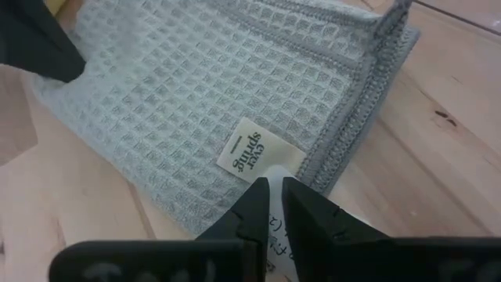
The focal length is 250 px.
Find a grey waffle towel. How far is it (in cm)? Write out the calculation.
Pixel: (202, 63)
Endpoints: (58, 117), (373, 117)
Span in pixels = 373 - 58 = 315 px
Actual span ~ 16.9 cm
Distance = focal length * actual span / span in pixels = 250 * 16.9 / 315 = 13.4 cm
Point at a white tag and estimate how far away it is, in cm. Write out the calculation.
Pixel: (254, 151)
Endpoints: (247, 181), (274, 135)
Span in pixels = sqrt((274 - 247)**2 + (181 - 135)**2) = 53 px
Actual span ~ 2.4 cm
Distance = focal length * actual span / span in pixels = 250 * 2.4 / 53 = 11.3 cm
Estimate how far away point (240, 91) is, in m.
0.13
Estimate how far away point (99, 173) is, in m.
0.13
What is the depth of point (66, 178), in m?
0.13
